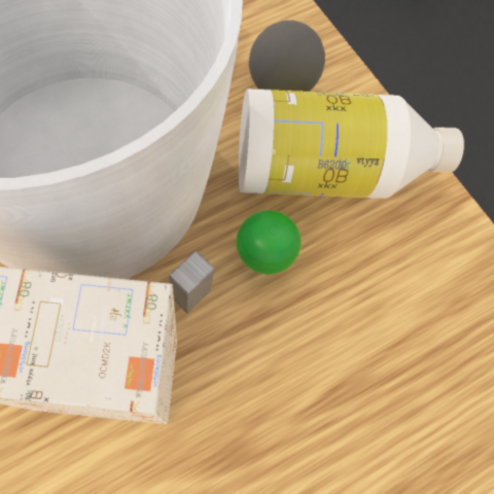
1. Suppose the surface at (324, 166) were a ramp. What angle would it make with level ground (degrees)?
55
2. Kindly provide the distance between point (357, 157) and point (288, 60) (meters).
0.09
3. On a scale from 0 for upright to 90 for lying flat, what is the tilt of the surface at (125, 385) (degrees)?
90
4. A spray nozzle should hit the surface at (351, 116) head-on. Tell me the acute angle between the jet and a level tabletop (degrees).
88
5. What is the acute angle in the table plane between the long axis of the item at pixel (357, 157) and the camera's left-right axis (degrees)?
0
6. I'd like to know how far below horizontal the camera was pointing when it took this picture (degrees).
68
